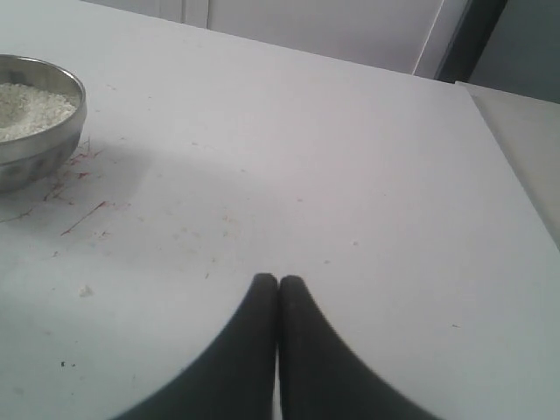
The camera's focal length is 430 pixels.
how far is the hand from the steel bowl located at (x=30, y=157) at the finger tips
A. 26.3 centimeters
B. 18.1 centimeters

A

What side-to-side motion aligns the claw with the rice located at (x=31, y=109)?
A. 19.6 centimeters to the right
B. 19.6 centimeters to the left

B

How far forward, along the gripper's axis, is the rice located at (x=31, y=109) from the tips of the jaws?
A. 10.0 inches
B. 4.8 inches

A

